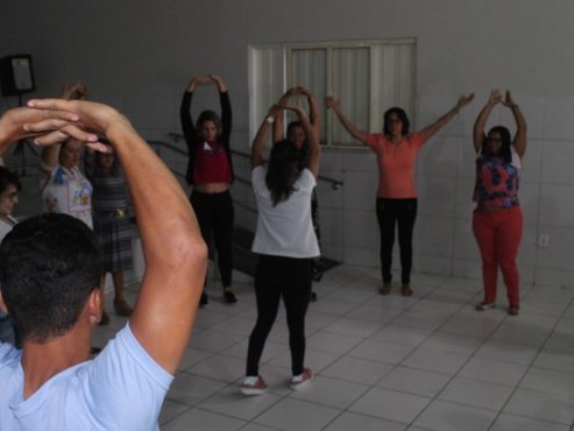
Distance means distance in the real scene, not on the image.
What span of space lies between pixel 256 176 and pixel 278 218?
11.8 inches

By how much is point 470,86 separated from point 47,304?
19.1ft

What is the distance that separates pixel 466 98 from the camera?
6411 millimetres

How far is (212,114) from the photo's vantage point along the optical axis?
6.03 m

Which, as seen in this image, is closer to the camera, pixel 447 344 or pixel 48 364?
pixel 48 364

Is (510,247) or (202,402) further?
(510,247)

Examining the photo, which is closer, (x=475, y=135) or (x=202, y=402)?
(x=202, y=402)

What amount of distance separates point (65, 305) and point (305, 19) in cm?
627

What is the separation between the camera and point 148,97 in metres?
8.19

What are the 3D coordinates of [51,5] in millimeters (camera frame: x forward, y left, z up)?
(8695, 2686, 2400)

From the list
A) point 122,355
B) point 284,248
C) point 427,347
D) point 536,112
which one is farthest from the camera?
point 536,112

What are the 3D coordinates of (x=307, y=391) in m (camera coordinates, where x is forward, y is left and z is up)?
(4.43, -0.12, -1.01)

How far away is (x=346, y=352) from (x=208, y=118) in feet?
7.01

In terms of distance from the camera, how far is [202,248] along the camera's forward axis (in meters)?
1.24

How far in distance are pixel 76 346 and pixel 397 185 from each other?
524 cm

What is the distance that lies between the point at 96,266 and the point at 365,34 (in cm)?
598

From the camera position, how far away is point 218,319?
19.1 ft

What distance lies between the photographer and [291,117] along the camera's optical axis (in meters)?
7.42

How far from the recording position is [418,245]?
7.16 meters

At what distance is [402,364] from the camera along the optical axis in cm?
489

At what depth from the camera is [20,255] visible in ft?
4.29

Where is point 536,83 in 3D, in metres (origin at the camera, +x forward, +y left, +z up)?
(6.38, -2.04, 1.08)

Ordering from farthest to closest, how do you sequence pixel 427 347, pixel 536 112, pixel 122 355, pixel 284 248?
pixel 536 112
pixel 427 347
pixel 284 248
pixel 122 355
